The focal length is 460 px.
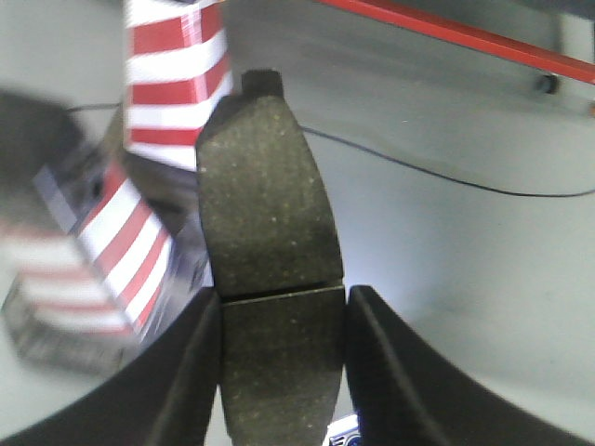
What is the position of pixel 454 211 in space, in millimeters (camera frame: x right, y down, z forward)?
(447, 26, 1221)

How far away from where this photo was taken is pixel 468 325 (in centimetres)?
110.2

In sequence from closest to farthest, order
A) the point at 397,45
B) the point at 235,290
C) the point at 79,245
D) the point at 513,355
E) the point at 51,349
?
the point at 235,290 → the point at 79,245 → the point at 51,349 → the point at 513,355 → the point at 397,45

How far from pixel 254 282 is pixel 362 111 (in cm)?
125.4

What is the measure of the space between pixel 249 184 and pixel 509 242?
48.69 inches

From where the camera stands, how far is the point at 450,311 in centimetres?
111.1

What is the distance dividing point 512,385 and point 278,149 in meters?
1.158

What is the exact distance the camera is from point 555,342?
43.60 inches

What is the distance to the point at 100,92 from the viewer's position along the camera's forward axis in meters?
1.215

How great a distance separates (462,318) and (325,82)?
0.740m

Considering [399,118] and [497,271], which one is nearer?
[497,271]

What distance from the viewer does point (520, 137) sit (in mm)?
1346

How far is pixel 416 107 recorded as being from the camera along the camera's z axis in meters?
1.354

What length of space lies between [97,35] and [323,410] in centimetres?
137.7

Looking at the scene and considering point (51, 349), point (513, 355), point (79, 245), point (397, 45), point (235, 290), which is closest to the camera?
point (235, 290)

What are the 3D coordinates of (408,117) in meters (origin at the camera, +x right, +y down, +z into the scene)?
(0.357, -0.244, 1.334)

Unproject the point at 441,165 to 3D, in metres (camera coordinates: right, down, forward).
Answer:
(0.433, -0.099, 1.280)

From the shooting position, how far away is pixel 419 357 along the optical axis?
0.088 m

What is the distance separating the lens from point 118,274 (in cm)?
67.8

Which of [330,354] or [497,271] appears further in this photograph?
[497,271]

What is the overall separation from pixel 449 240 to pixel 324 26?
0.751 metres

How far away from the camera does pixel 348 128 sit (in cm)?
129.0
